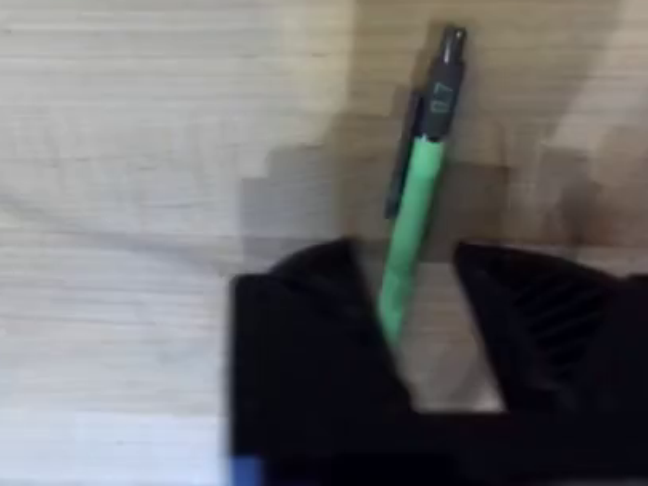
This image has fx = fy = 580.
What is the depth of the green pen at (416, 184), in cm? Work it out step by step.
Actual span ≈ 1.4 cm
Edges: (393, 179), (435, 189)
Span in the image = sqrt((435 - 393)^2 + (189 - 179)^2) = 43 px
Distance from the camera = focal length * actual span / span in the image = 580 * 1.4 / 43 = 18.9 cm
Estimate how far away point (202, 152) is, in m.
0.192
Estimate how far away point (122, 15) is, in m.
0.171
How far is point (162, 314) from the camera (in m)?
0.224
